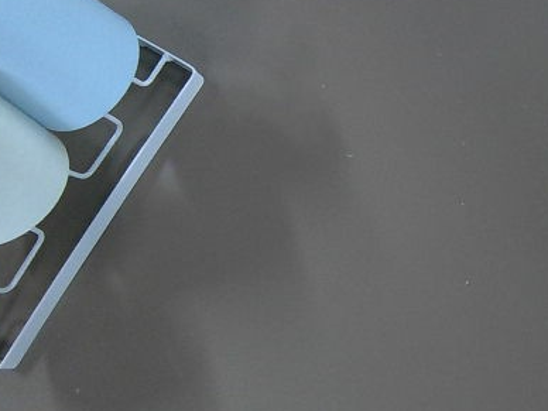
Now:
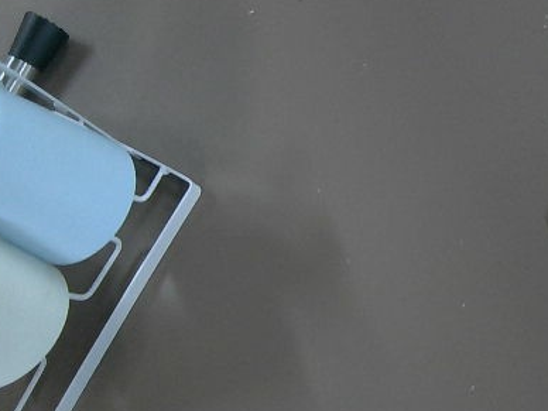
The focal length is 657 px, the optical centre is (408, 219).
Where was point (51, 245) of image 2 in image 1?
[51, 107]
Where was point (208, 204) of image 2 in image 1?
[210, 93]
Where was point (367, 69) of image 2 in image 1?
out of view
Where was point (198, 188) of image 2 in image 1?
[200, 77]
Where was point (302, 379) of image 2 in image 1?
[299, 268]
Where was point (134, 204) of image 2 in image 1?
[135, 86]
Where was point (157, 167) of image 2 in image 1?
[160, 54]
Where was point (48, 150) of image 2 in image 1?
[54, 5]
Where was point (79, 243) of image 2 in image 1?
[80, 109]
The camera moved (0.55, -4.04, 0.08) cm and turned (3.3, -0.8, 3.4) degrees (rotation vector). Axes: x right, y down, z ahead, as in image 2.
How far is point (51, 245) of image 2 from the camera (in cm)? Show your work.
Match in image 1: (51, 107)
Lens distortion: small
With the camera's turn undone = (51, 107) rotated by (-3.3, 0.8, -3.4) degrees = (60, 167)
Shift in y = 167 - 245 = -78 px
Pixels from centre = 167 - 219 = -52 px
Depth = (focal length · move down - pixels from centre · move ahead) / shift = (657 · (-4.04) - (-52) · 0.08) / (-78) = (-2654.28 - (-4.16)) / (-78) = -2650.12 / (-78) = 34.0 cm
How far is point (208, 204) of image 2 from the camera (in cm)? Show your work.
Match in image 1: (210, 93)
Lens distortion: small
With the camera's turn undone = (210, 93) rotated by (-3.3, 0.8, -3.4) degrees = (216, 144)
Shift in y = 144 - 204 = -60 px
Pixels from centre = 144 - 219 = -75 px
Depth = (focal length · move down - pixels from centre · move ahead) / shift = (657 · (-4.04) - (-75) · 0.08) / (-60) = (-2654.28 - (-6)) / (-60) = -2648.28 / (-60) = 44.1 cm
